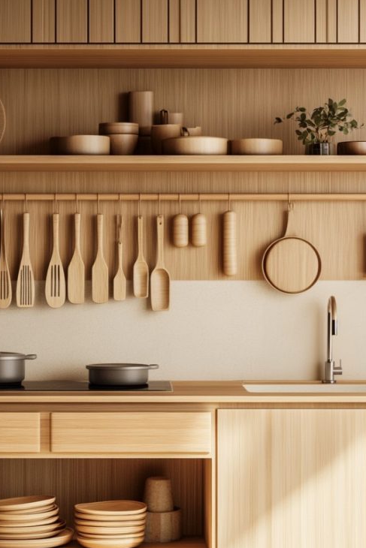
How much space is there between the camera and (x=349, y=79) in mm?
3774

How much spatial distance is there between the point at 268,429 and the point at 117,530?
695 millimetres

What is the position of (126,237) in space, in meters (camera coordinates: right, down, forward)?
(-0.24, -0.16, 3.72)

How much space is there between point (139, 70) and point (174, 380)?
1344 millimetres

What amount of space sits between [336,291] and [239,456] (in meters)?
0.95

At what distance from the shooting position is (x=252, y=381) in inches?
145

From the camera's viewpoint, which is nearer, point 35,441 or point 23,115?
point 35,441

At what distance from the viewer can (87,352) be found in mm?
3705

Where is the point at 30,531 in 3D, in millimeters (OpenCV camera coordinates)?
(-583, 985, 3290)

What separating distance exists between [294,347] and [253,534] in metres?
0.89

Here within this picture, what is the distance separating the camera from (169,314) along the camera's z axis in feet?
12.2

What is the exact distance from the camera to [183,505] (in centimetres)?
362

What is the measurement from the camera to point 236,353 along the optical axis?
372 cm

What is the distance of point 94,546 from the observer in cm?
325

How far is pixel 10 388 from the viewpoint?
332cm

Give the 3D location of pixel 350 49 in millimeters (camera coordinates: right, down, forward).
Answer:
(651, -871, 3407)

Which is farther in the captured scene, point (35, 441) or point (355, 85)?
point (355, 85)

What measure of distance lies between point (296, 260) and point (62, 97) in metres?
1.22

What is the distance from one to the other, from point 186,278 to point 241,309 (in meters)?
0.27

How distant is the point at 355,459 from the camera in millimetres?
3158

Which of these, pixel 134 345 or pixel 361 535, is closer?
pixel 361 535
